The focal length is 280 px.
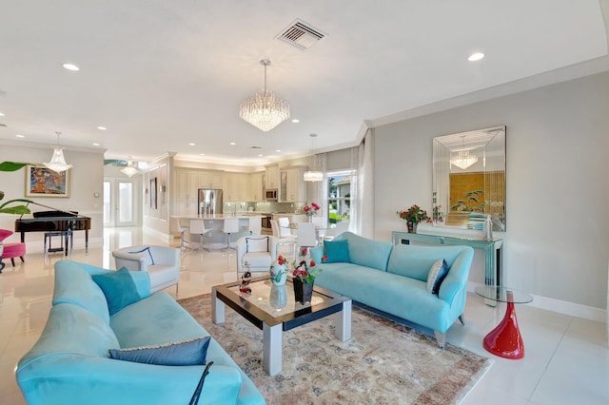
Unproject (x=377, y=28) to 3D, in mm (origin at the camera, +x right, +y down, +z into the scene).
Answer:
(671, -1602, 2615)

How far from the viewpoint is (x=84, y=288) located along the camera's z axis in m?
1.99

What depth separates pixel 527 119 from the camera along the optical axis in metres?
3.77

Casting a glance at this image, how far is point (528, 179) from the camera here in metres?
3.76

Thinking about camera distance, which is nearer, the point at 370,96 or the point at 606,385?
the point at 606,385

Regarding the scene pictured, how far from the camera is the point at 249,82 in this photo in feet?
12.4

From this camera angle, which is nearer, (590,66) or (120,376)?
(120,376)

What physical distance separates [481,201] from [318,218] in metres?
4.02

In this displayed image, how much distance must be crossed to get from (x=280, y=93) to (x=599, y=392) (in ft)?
14.6

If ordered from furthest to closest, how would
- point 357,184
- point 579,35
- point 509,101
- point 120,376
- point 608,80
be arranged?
point 357,184 > point 509,101 > point 608,80 > point 579,35 > point 120,376

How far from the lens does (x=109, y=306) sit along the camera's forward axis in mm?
2383

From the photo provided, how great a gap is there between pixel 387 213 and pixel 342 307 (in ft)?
9.81

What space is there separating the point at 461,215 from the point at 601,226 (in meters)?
1.49

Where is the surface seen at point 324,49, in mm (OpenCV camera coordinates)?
(205, -1601, 2973)

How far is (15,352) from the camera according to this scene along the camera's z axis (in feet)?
8.38

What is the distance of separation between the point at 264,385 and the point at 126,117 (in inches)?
211

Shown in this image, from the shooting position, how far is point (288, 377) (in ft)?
7.25

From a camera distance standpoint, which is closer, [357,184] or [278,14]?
[278,14]

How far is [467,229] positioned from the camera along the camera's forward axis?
4.28 m

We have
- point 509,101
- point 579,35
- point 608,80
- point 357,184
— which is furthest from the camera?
point 357,184

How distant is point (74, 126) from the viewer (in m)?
6.09

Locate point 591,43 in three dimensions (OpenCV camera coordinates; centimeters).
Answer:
(291, -162, 288)

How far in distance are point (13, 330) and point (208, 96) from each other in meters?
3.59
